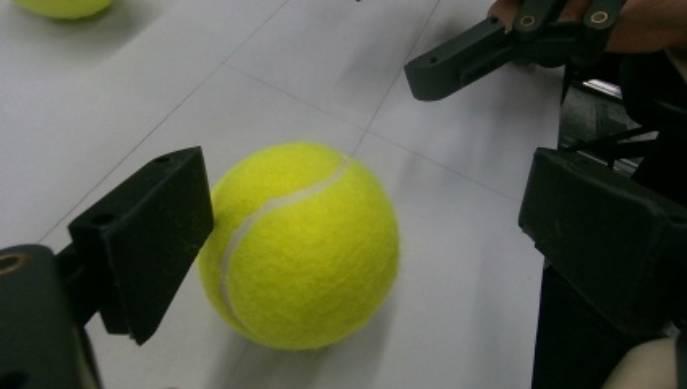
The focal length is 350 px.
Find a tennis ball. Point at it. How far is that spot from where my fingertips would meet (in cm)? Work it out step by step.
Where the fingertips would meet: pixel (358, 179), depth ≈ 10.8 cm
Tennis ball: pixel (298, 253), depth ≈ 9.0 cm
Ahead = object depth − fingertip depth = 9.0 − 10.8 = -1.8 cm
Right of the fingertips ≈ -1.6 cm
Down from the fingertips ≈ 2.0 cm
Straight-line distance = √(ahead² + right² + down²) = √((-1.8)² + (-1.6)² + 2.0²) = 3.1 cm
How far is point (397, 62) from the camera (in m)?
0.235
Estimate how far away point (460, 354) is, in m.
0.145
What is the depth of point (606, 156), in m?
1.279
